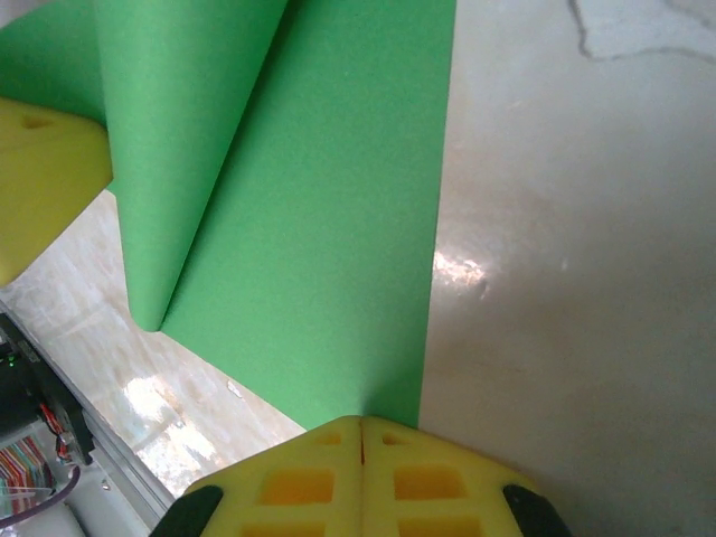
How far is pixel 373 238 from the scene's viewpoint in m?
0.073

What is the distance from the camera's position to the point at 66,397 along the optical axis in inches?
13.55

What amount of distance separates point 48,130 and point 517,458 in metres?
0.109

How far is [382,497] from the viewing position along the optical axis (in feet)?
0.201

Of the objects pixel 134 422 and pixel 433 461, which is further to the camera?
pixel 134 422

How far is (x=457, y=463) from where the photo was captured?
0.070 metres

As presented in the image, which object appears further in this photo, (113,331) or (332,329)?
(113,331)

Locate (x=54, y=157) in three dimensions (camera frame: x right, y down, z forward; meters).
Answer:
(-0.064, -0.024, 0.091)

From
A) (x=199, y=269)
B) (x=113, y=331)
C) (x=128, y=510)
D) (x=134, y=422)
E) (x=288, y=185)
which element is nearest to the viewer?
(x=288, y=185)

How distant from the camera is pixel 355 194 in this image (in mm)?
72

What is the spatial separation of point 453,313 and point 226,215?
0.057 m

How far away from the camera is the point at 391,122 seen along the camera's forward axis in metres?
0.063

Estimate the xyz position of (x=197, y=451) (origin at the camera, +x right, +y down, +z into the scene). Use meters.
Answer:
(-0.065, 0.072, 0.178)

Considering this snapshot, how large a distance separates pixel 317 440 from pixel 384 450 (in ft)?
0.041

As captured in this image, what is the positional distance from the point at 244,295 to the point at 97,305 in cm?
13.2

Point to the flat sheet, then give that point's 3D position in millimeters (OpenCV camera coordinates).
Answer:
(324,257), at (-6, -3, 83)

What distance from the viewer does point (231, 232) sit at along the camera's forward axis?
10.0cm

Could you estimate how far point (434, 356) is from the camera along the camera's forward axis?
0.073 meters
